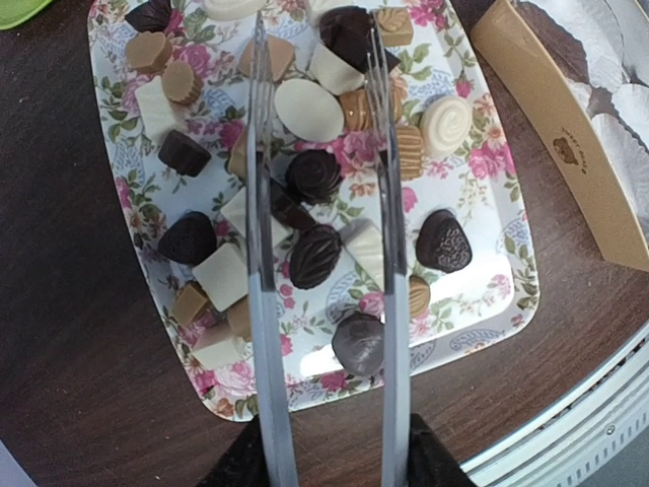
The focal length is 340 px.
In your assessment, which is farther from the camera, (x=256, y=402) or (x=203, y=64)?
(x=256, y=402)

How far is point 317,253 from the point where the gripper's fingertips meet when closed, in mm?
93

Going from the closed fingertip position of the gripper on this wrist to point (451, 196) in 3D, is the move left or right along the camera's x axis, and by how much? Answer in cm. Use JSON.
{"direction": "right", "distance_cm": 6.5}

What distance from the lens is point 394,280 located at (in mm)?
70

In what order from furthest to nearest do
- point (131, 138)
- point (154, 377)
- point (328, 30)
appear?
point (154, 377) → point (131, 138) → point (328, 30)

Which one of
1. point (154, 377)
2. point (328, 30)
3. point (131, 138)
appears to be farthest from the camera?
point (154, 377)

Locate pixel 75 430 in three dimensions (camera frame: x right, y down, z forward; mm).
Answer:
(-219, 151, 206)

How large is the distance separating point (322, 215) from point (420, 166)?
0.188 feet

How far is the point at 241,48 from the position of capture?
16.7cm

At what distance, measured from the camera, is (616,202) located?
0.146 metres

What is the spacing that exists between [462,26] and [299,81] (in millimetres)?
112

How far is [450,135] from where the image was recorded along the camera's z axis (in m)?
0.164

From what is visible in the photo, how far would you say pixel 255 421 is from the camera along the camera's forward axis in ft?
0.275

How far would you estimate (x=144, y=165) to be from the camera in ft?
0.581

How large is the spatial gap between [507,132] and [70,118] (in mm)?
285

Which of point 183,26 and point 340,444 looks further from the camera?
point 340,444

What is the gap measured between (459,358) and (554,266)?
87mm

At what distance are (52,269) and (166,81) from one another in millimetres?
155

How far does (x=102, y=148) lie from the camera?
177mm

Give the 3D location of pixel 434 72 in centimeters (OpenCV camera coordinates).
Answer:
(5.8, -10.4, 17.2)

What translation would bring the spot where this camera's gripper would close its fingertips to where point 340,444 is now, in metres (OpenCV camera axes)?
(0.004, 0.077, 0.114)

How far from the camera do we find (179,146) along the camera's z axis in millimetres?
153

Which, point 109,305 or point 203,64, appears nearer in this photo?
point 203,64

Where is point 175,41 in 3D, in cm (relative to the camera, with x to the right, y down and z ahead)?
(-9.6, -12.9, 16.6)

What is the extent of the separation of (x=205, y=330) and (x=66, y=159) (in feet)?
0.497

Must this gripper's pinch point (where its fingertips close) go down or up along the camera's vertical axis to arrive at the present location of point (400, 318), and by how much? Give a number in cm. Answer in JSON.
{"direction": "up", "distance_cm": 3.9}

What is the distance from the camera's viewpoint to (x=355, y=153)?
0.177 m
